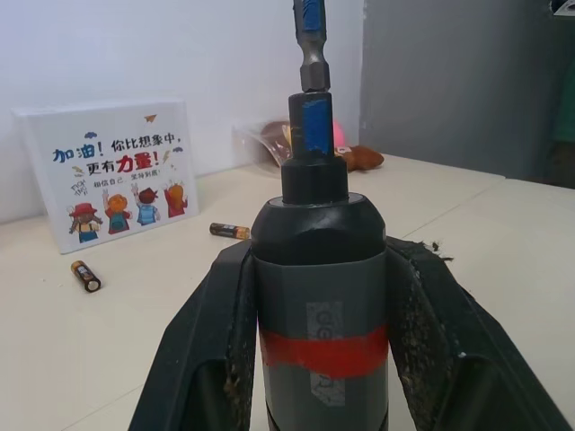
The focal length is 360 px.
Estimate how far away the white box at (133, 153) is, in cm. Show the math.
Actual span ≈ 17.0 cm
Edge pixels: (38, 183), (188, 137)
Apparent span = √((188 − 38)² + (183 − 137)²) = 157 px
Depth = focal length × actual span / apparent span = 360 × 17.0 / 157 = 39.0 cm
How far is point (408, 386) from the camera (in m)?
0.076
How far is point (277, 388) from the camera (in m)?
0.089
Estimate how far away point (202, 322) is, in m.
0.066
